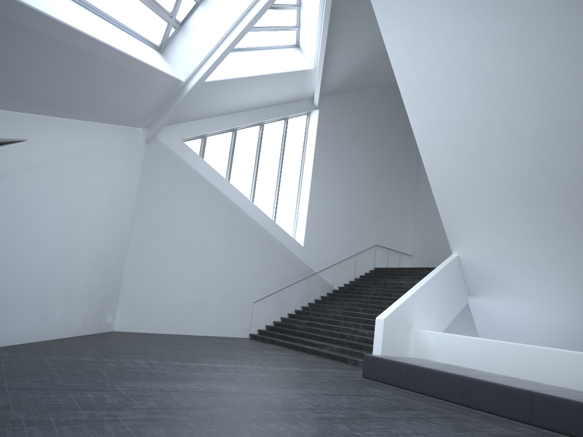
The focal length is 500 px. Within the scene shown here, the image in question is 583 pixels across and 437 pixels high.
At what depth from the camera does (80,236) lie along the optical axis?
1145 centimetres

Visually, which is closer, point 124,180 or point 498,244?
point 124,180

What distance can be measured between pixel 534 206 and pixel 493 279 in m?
4.51

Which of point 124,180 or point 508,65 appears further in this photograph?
point 124,180

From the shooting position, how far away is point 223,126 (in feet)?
57.2

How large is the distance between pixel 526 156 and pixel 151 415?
10.2m

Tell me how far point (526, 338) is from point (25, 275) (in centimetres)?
1587

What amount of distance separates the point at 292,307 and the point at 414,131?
870cm

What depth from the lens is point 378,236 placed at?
24.3m

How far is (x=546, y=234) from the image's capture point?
13.1 metres

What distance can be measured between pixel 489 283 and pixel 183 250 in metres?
10.2

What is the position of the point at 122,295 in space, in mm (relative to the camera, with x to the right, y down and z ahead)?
(-4867, 2217, 14507)

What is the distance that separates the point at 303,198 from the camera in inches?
821

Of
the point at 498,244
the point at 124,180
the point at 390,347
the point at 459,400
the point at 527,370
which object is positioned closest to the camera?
the point at 459,400

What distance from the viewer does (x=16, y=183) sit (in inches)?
341

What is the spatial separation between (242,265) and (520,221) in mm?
9130

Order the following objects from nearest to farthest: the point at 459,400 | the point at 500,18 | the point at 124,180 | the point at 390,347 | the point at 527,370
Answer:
the point at 459,400 < the point at 500,18 < the point at 527,370 < the point at 390,347 < the point at 124,180

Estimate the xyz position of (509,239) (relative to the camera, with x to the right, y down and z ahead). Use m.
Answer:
(6.26, 0.60, 14.52)

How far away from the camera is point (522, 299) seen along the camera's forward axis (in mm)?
16130

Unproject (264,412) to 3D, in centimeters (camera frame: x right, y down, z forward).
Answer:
(-33, 234, 607)

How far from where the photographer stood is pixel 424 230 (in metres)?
26.1

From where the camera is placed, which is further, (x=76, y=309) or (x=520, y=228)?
(x=520, y=228)

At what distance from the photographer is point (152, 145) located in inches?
606
